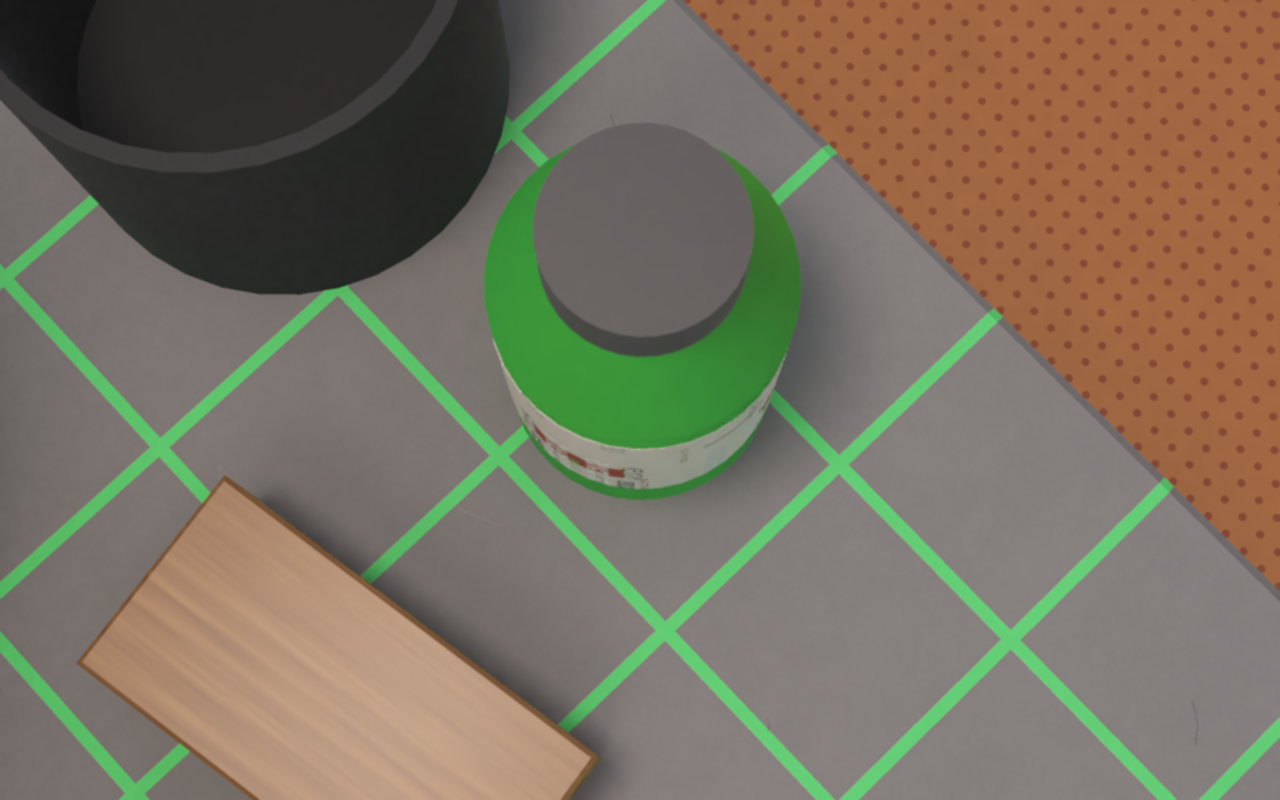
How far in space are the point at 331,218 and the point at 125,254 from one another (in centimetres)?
6.1

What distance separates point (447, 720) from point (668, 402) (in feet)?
0.232

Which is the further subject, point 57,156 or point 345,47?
point 345,47

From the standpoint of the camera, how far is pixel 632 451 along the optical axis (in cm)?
30.2

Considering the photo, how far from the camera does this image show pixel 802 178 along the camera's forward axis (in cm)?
36.8

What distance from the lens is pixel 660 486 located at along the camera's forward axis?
340mm

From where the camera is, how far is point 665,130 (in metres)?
0.268

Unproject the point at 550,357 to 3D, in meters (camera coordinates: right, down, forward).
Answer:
(-0.013, -0.006, 0.284)

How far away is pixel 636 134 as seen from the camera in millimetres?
268

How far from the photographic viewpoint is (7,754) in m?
0.348

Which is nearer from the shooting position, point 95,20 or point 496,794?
point 496,794

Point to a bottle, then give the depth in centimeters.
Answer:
(641, 308), 26.4 centimeters

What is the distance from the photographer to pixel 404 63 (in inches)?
11.50

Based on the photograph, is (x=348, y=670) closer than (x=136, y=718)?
Yes

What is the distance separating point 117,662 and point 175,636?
1.0cm

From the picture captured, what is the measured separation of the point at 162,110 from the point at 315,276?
46mm

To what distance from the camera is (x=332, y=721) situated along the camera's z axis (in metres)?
0.318

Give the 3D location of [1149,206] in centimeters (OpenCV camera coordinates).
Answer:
(31.9, -12.1, 123.1)
